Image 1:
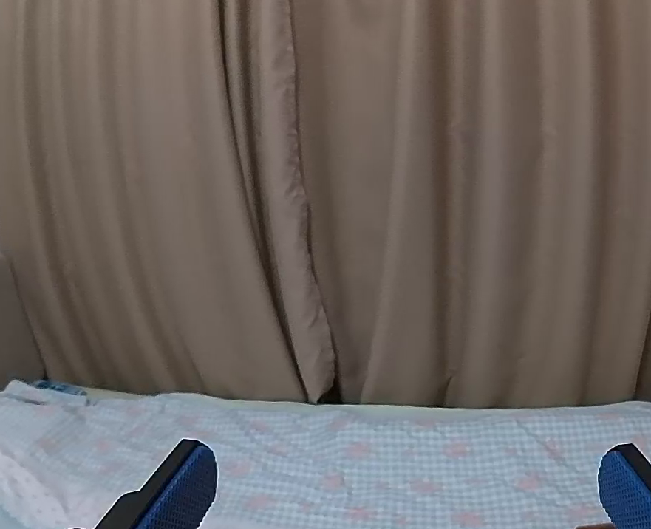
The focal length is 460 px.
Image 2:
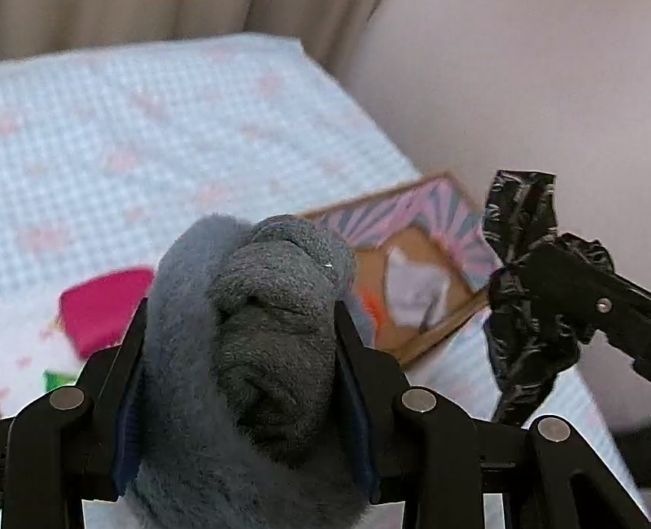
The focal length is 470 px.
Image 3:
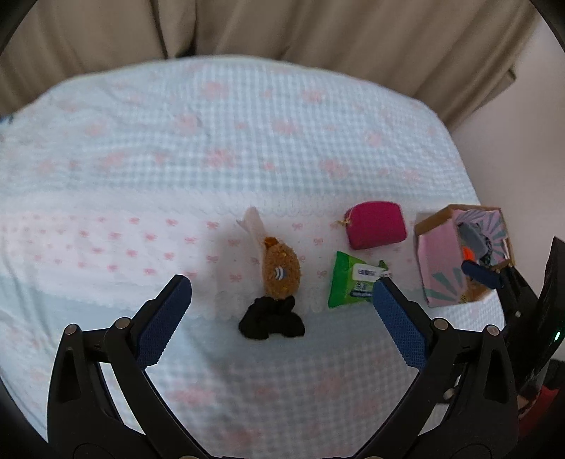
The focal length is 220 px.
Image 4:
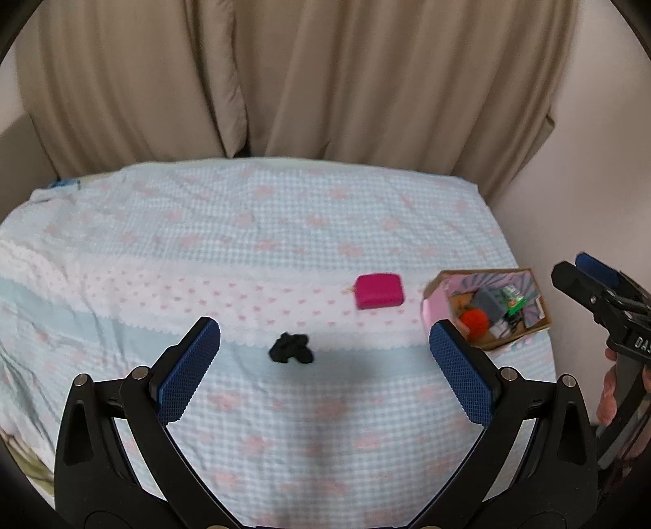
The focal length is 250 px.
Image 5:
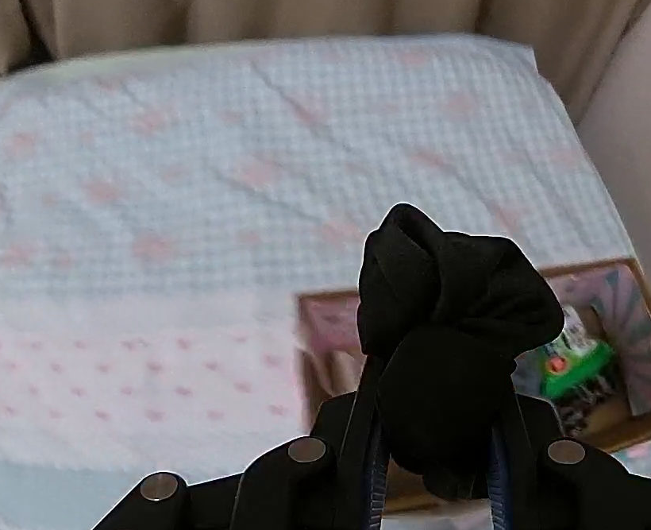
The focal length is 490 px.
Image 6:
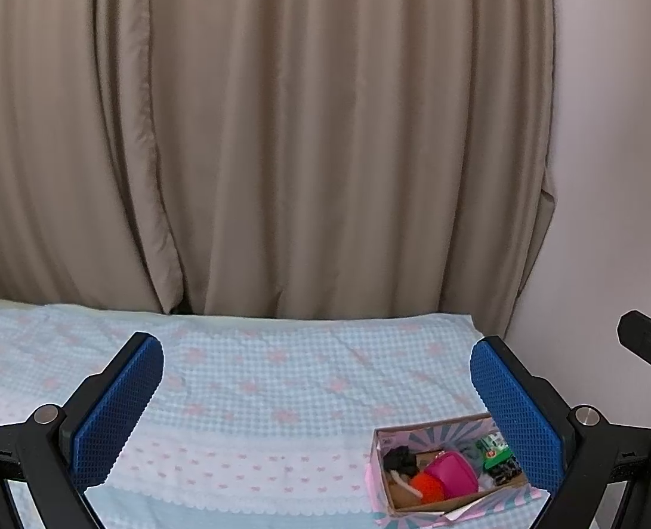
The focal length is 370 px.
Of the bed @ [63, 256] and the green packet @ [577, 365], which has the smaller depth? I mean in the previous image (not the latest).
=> The green packet
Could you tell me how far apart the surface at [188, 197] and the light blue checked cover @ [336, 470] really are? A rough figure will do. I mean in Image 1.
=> 26 inches
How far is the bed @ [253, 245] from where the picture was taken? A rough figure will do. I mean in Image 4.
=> 23 inches
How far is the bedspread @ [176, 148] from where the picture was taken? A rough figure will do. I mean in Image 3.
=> 13 inches
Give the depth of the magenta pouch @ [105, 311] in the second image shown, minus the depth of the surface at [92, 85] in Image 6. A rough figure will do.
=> -9 inches
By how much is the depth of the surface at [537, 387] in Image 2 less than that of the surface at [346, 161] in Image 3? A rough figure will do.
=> 6 inches
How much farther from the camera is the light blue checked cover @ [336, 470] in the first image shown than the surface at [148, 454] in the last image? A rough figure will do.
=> 10 inches
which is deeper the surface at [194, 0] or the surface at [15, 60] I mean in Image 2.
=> The surface at [194, 0]
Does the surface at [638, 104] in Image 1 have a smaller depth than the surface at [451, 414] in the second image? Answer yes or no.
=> No
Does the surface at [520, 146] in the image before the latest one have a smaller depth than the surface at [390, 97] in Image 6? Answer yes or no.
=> Yes
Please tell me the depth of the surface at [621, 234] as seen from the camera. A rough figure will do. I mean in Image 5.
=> 21 inches
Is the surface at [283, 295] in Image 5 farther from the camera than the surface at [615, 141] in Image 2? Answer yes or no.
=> No
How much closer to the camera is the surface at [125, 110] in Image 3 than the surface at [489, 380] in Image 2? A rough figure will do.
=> 10 inches
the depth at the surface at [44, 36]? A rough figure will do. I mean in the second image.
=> 22 inches
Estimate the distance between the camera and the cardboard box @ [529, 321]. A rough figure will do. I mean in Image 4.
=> 19 inches
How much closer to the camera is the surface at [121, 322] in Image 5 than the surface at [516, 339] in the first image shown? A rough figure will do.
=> 18 inches
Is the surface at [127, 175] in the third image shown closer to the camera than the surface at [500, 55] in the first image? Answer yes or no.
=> Yes
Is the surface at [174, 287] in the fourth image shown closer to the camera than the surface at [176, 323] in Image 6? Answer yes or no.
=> Yes
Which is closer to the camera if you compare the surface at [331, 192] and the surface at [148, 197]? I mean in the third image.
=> The surface at [148, 197]
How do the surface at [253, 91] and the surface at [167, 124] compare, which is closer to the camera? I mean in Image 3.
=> The surface at [167, 124]
